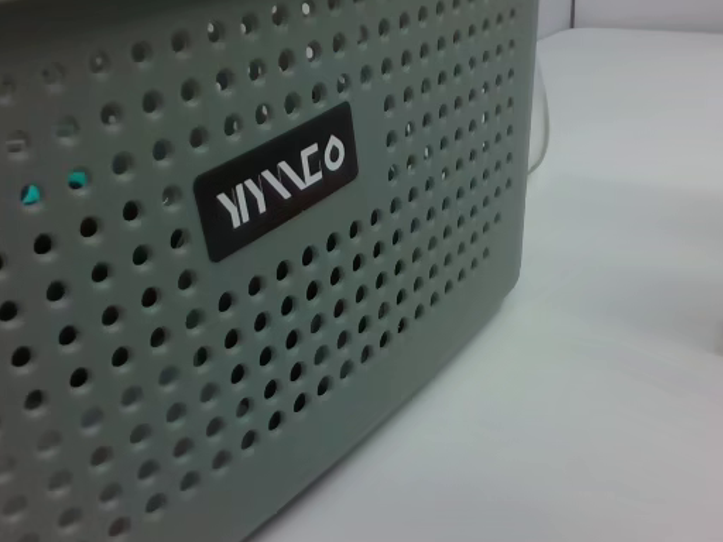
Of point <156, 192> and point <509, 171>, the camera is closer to point <156, 192>.
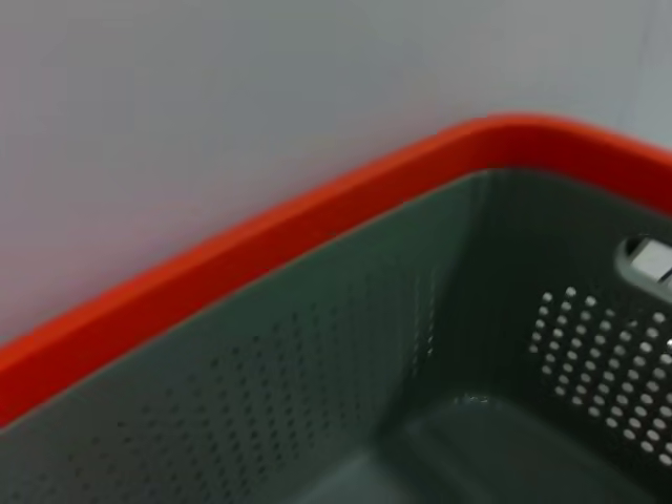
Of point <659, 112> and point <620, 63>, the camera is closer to point <620, 63>.
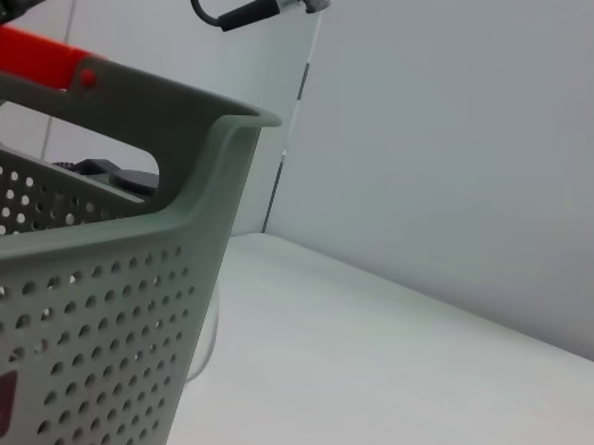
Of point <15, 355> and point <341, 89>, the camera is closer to point <15, 355>.
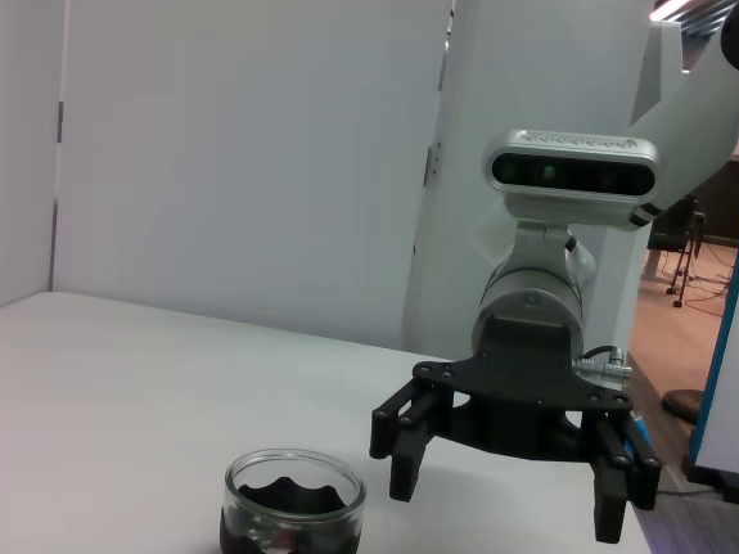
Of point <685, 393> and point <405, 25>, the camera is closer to point <405, 25>.
